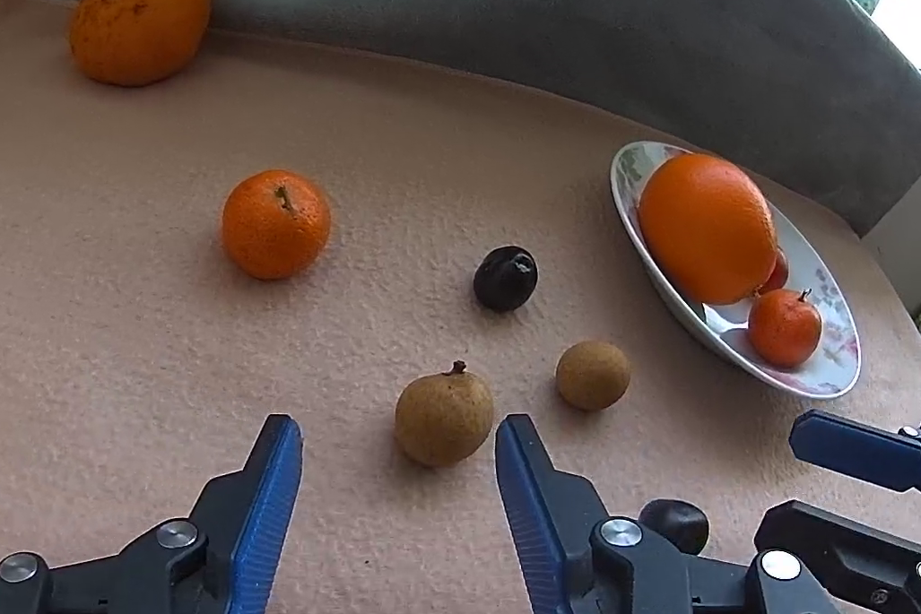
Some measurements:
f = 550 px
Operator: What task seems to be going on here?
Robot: Picking up and sorting fruit
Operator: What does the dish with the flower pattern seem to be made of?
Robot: Glazed ceramic or melamine
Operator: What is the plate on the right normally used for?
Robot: It is normally used for holding or serving food.
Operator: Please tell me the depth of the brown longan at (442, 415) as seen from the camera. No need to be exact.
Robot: 6 inches
